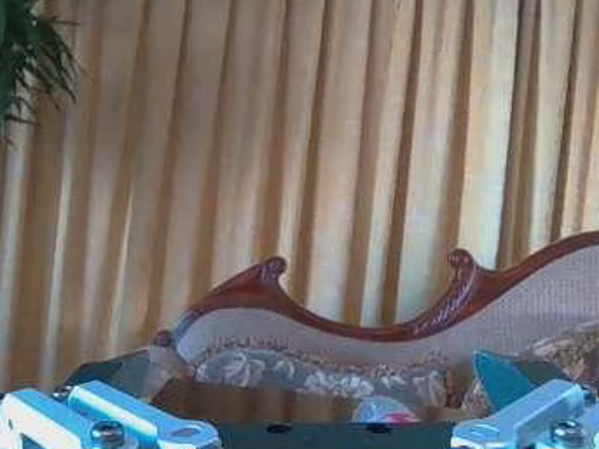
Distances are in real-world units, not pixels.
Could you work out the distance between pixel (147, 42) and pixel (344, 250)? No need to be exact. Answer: 1.1 m
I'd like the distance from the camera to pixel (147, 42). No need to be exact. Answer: 2.6 m
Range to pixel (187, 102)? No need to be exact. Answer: 2.6 m
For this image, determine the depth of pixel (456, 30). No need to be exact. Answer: 2.6 m
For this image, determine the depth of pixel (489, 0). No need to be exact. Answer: 2.6 m
